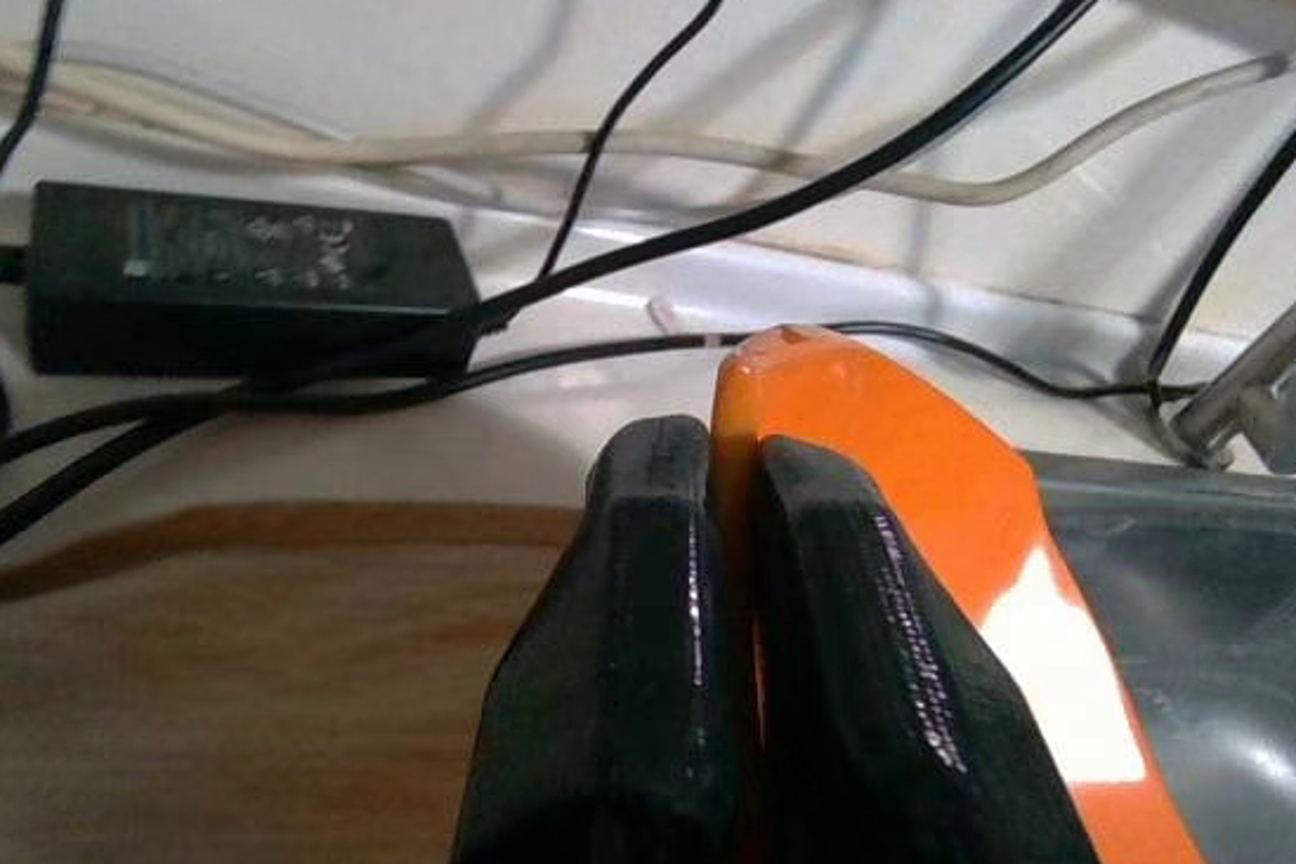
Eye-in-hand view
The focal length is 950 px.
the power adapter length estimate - 129 millimeters.
